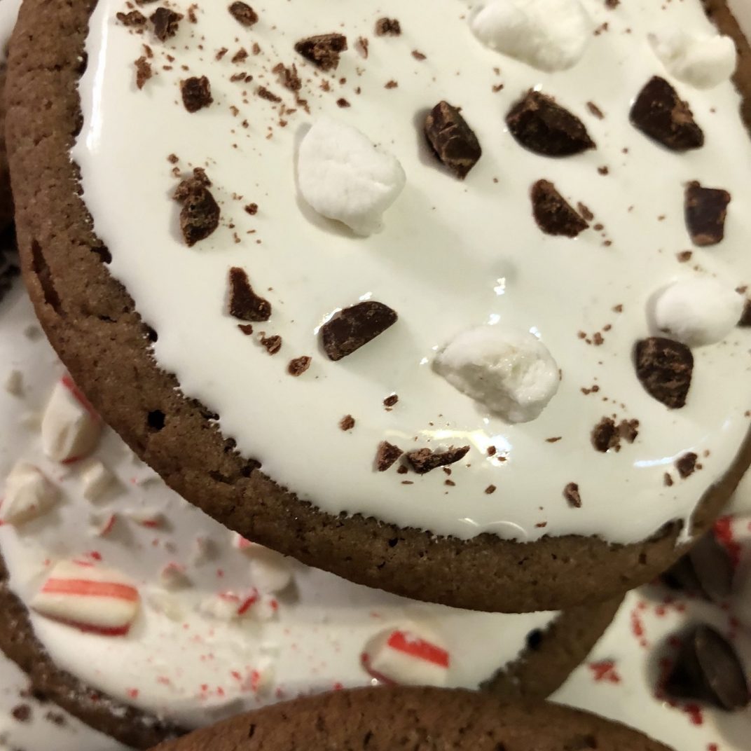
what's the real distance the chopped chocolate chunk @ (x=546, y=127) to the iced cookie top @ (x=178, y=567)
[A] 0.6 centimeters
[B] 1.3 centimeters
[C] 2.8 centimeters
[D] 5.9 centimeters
D
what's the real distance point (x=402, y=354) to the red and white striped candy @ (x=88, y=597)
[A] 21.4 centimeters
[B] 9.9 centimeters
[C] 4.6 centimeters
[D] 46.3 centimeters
C
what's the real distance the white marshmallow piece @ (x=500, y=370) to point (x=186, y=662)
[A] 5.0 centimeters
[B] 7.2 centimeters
A
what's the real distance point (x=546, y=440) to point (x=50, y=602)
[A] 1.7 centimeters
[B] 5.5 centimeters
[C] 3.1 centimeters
B
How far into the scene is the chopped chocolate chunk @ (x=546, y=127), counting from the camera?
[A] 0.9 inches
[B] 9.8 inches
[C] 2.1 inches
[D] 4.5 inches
D
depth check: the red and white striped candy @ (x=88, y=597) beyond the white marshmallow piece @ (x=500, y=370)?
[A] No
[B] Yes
B
